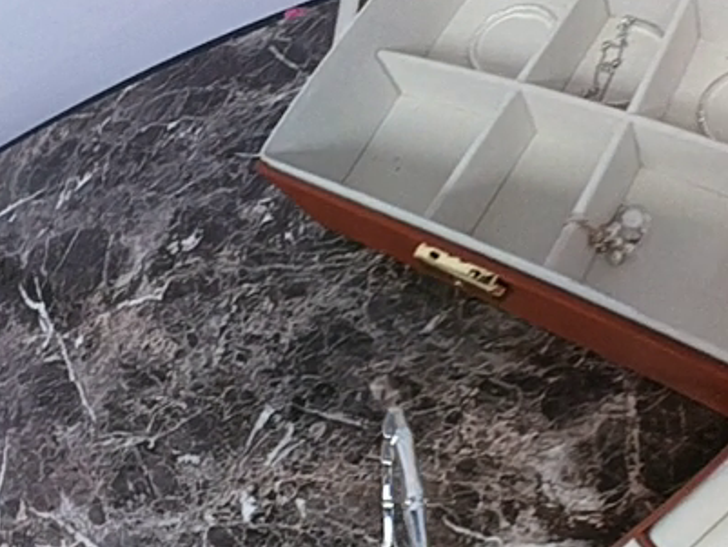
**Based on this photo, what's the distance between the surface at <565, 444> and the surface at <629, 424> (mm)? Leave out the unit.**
26

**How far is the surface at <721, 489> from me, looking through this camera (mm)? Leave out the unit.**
175

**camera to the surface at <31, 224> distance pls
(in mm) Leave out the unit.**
477

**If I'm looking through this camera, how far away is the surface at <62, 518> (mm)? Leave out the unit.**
339

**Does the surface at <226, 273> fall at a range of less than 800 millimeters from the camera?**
Yes

